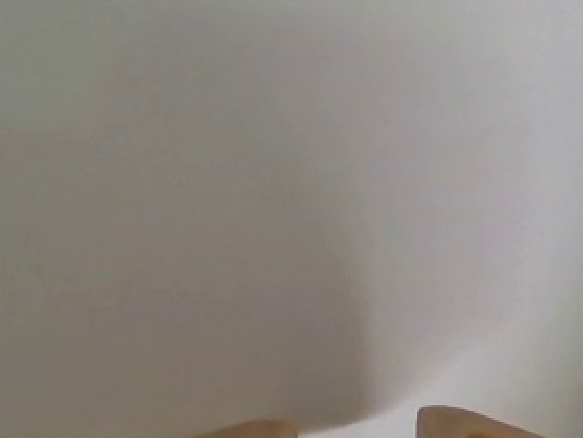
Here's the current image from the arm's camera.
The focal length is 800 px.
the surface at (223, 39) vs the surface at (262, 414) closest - the surface at (223, 39)
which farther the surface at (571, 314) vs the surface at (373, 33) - the surface at (571, 314)
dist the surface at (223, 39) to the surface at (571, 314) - 3.2 inches
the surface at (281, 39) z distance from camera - 2.9 inches
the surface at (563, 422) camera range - 5.3 inches
